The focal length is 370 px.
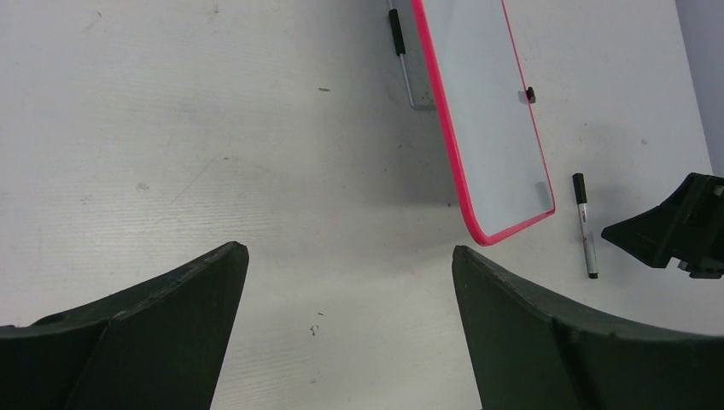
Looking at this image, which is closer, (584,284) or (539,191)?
(539,191)

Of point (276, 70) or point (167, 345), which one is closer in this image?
point (167, 345)

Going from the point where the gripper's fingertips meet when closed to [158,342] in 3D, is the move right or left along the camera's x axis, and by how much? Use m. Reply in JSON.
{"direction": "left", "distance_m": 0.043}

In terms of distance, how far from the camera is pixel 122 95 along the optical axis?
31.0 cm

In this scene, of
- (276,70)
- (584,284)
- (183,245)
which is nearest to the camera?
(183,245)

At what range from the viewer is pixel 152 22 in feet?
1.077

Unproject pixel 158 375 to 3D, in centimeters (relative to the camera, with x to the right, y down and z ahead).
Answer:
(-4.8, 3.9, 8.7)

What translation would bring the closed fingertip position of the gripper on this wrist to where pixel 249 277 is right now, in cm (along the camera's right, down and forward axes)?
(-9.2, 4.3, 17.6)

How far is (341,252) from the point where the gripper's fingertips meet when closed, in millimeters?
214

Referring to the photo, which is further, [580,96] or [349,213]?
[580,96]

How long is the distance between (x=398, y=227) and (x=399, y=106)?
137 mm

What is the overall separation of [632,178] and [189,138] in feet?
1.999

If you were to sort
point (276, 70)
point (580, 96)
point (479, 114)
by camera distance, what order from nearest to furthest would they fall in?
point (479, 114) < point (276, 70) < point (580, 96)

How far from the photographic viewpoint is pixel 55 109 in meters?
0.290

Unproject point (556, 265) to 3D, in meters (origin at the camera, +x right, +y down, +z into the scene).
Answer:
(0.250, 0.071, 0.467)

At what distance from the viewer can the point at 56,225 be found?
10.96 inches

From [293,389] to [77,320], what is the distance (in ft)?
0.944

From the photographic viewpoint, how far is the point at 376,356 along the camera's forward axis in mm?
358

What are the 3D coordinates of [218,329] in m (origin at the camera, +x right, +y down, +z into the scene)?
(-0.047, 0.040, 0.122)

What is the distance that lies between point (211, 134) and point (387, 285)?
221 millimetres

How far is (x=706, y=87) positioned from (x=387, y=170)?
70.4 cm

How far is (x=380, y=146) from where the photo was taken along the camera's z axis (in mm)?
397

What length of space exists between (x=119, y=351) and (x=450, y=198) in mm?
381

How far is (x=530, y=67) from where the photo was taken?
50.8cm

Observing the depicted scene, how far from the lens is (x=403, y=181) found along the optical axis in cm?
40.0

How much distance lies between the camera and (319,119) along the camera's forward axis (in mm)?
375

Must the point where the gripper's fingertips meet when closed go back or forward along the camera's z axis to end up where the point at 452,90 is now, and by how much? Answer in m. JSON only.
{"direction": "forward", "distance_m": 0.077}
